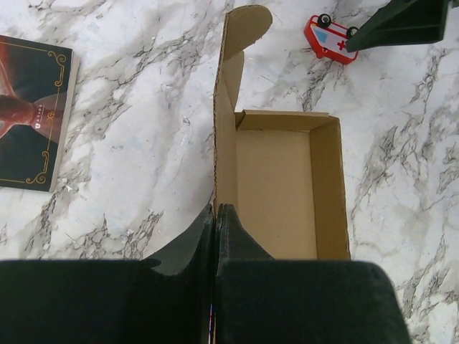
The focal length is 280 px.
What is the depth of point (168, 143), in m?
0.305
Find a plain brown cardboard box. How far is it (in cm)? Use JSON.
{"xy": [277, 159], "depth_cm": 31.8}
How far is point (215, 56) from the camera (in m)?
0.328
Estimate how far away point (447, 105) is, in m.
0.374
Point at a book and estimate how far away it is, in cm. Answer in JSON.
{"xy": [37, 71], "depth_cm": 27.6}
